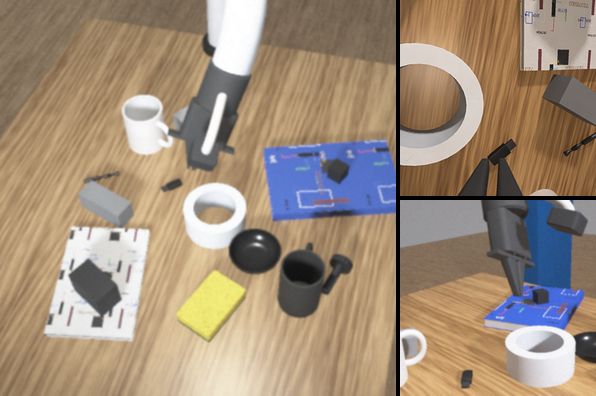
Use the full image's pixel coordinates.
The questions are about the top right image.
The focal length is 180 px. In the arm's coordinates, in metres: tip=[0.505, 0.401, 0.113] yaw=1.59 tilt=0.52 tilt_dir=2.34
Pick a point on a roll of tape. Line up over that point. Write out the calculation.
Roll of tape: pixel (442, 137)
Where the gripper would land: (467, 118)
Error right in the picture ≈ -0.024 m
Error up in the picture ≈ -0.021 m
Picture right, in the arm's axes = (cos(yaw), sin(yaw)) = (cos(1.59), sin(1.59)) = (-0.019, 1.000)
Picture up, in the arm's axes = (-sin(yaw), cos(yaw)) = (-1.000, -0.019)
Move = error right * picture right + error up * picture up = -0.024 * (-0.019, 1.000) + (-0.021) * (-1.000, -0.019) = (0.021, -0.024) m
Target = tip + move = (0.505, 0.401) + (0.021, -0.024) = (0.526, 0.377) m
Length of the move = sqrt(0.021^2 + (-0.024)^2) = 0.032 m
Already lined up (within 0.02 m)? 0.032 >= 0.02, so no
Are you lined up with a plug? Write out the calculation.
Plug: pixel (501, 152)
Where the gripper would land: (467, 118)
Error right in the picture ≈ 0.048 m
Error up in the picture ≈ -0.066 m
Picture right, in the arm's axes = (cos(yaw), sin(yaw)) = (cos(1.59), sin(1.59)) = (-0.019, 1.000)
Picture up, in the arm's axes = (-sin(yaw), cos(yaw)) = (-1.000, -0.019)
Move = error right * picture right + error up * picture up = 0.048 * (-0.019, 1.000) + (-0.066) * (-1.000, -0.019) = (0.065, 0.049) m
Target = tip + move = (0.505, 0.401) + (0.065, 0.049) = (0.570, 0.450) m
Length of the move = sqrt(0.065^2 + 0.049^2) = 0.081 m
Lined up (within 0.02 m)? 0.081 >= 0.02, so no
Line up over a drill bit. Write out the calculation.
Drill bit: pixel (582, 143)
Where the gripper would land: (467, 118)
Error right in the picture ≈ 0.190 m
Error up in the picture ≈ -0.083 m
Picture right, in the arm's axes = (cos(yaw), sin(yaw)) = (cos(1.59), sin(1.59)) = (-0.019, 1.000)
Picture up, in the arm's axes = (-sin(yaw), cos(yaw)) = (-1.000, -0.019)
Move = error right * picture right + error up * picture up = 0.190 * (-0.019, 1.000) + (-0.083) * (-1.000, -0.019) = (0.079, 0.192) m
Target = tip + move = (0.505, 0.401) + (0.079, 0.192) = (0.584, 0.593) m
Length of the move = sqrt(0.079^2 + 0.192^2) = 0.208 m
Already lined up (within 0.02 m)? 0.208 >= 0.02, so no
